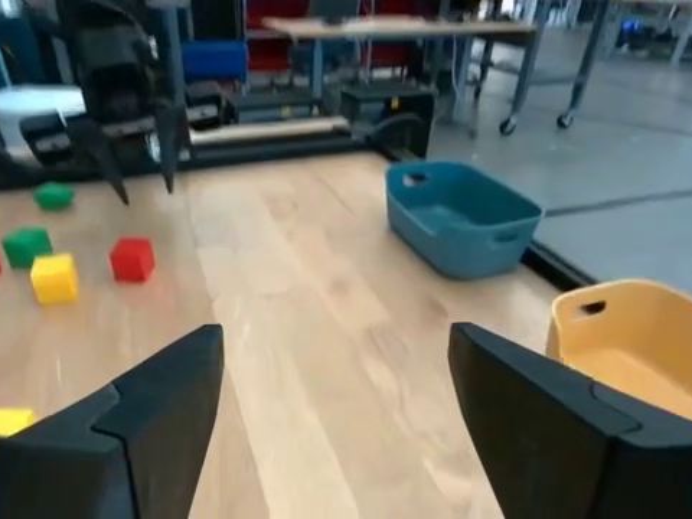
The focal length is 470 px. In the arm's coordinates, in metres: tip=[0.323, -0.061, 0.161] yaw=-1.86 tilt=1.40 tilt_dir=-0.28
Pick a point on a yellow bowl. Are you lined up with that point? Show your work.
Yellow bowl: at (648, 361)
Going straight down, the gripper lands: below the picture
Error right in the picture ≈ 0.237 m
Error up in the picture ≈ 0.167 m
Picture right, in the arm's axes = (cos(yaw), sin(yaw)) = (cos(-1.86), sin(-1.86)) = (-0.285, -0.958)
Picture up, in the arm's axes = (-sin(yaw), cos(yaw)) = (0.958, -0.285)
Move = error right × picture right + error up × picture up = 0.237 × (-0.285, -0.958) + 0.167 × (0.958, -0.285) = (0.092, -0.275) m
Goal = tip + move = (0.323, -0.061) + (0.092, -0.275) = (0.415, -0.336) m
Length of the move = √(0.092² + (-0.275)²) = 0.290 m
Lined up (within 0.02 m)? 0.290 ≥ 0.02, so no
